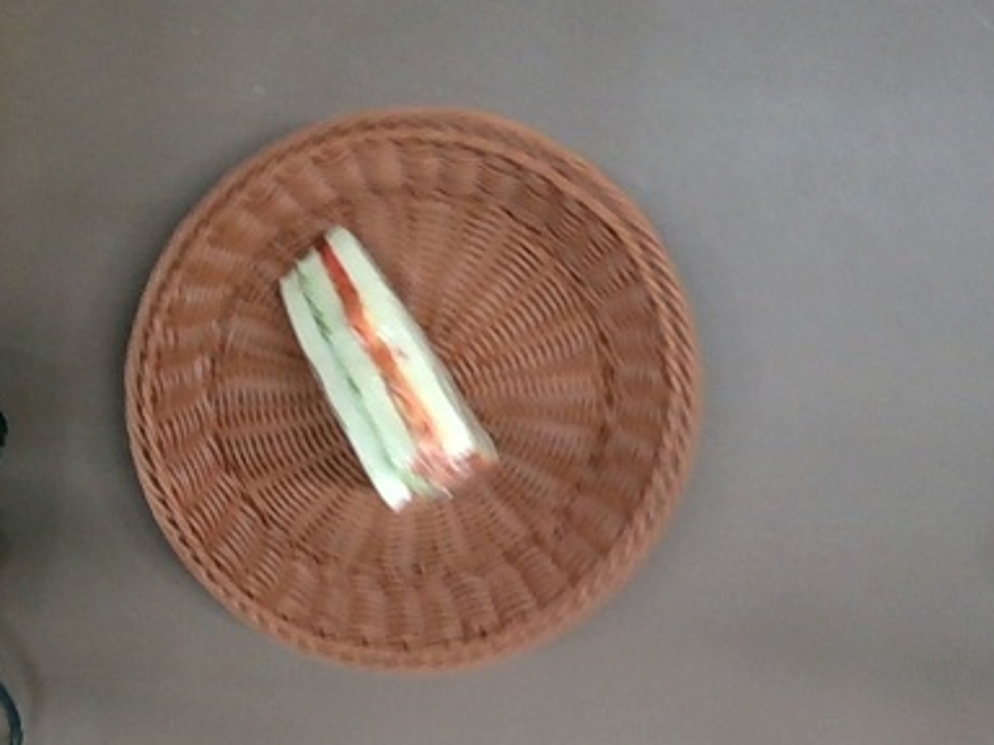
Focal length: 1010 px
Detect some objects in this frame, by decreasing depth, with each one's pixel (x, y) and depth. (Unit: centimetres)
- round wicker basket: [550, 298], 54.1 cm
- wrapped sandwich: [397, 407], 46.3 cm

